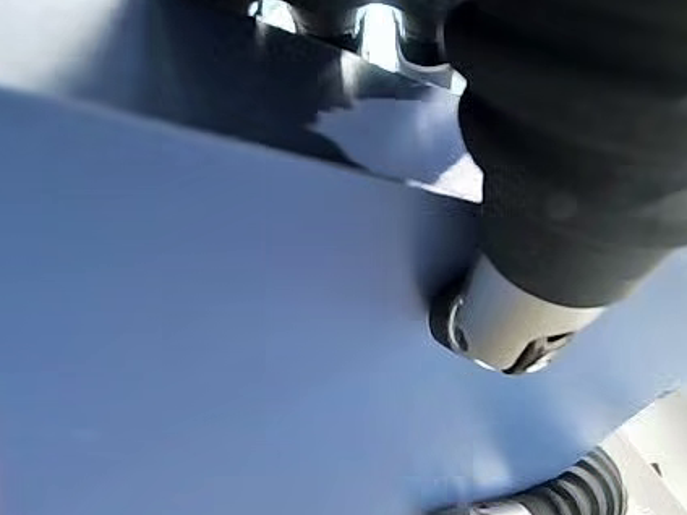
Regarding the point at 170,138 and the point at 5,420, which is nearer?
the point at 170,138

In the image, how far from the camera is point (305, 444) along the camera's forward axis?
0.132 metres

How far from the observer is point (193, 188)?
0.076 metres

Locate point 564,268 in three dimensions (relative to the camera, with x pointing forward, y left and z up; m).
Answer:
(0.076, -0.034, -0.002)

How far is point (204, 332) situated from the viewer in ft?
0.311

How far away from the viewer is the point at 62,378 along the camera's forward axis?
92mm

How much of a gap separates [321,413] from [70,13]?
9.4 centimetres

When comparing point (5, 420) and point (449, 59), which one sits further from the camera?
point (5, 420)

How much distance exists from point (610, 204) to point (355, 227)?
4.1 cm

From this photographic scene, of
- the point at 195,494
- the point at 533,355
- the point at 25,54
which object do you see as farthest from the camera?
the point at 195,494

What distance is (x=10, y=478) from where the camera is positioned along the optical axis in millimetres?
105

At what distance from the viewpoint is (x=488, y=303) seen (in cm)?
8.9

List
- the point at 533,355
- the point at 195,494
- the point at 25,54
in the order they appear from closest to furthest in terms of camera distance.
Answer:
the point at 25,54
the point at 533,355
the point at 195,494

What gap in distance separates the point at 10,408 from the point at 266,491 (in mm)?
72

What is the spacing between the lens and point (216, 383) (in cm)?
10.5

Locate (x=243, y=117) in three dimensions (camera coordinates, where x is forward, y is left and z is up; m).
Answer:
(0.078, 0.015, 0.021)

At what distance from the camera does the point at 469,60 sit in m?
0.064

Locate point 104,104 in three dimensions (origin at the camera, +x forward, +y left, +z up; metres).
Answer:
(0.066, 0.029, 0.019)

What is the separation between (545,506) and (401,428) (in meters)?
0.119

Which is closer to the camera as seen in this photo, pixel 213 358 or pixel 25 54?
pixel 25 54

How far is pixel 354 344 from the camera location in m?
0.109

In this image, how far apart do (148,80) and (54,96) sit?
0.044 ft

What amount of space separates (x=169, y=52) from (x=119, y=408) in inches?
2.61
